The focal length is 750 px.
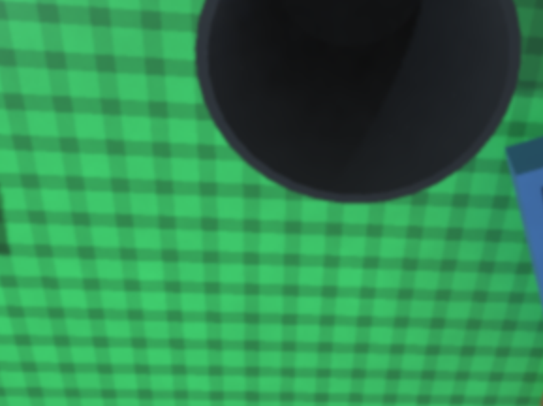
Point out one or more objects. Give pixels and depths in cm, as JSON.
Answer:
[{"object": "cup", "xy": [357, 46], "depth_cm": 26.4}]

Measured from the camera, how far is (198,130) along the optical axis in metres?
0.291

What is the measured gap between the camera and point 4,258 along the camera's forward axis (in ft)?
1.083

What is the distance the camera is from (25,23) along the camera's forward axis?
0.273 metres

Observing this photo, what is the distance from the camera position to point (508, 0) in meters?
0.174
